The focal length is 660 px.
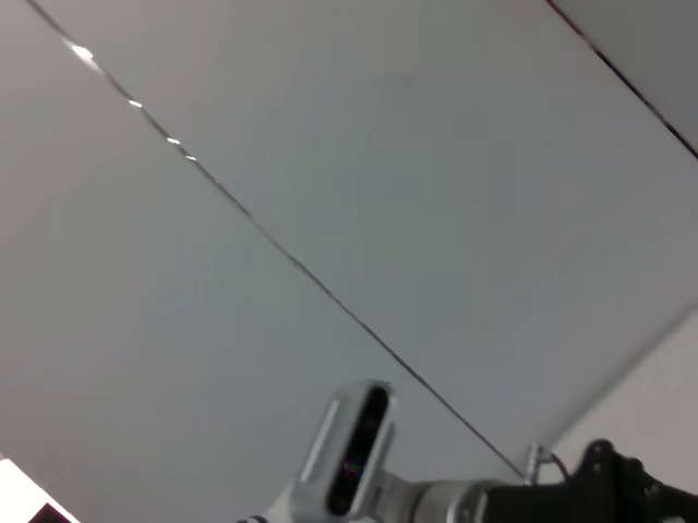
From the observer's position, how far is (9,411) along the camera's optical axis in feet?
2.53

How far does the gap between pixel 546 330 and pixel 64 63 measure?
25.13 inches

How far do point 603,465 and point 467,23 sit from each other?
572 millimetres

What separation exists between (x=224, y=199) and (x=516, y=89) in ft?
1.20

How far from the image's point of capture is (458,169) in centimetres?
78.0

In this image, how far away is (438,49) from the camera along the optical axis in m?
0.77

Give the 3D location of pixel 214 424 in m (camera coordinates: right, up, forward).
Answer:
(-0.168, -0.191, 0.785)

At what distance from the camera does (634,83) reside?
783mm

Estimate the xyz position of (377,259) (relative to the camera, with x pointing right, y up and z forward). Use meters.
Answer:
(0.025, 0.004, 0.782)

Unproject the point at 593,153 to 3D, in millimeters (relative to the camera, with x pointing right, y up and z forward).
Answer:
(281, 130, 787)

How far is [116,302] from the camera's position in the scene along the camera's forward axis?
0.77 m

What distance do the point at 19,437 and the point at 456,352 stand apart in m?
0.52

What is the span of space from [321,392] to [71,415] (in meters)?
0.29

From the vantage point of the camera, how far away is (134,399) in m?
0.78

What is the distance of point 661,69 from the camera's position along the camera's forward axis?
0.76 m

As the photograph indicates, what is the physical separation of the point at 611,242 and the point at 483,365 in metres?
0.21

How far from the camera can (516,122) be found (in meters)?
0.78

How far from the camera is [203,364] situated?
780mm
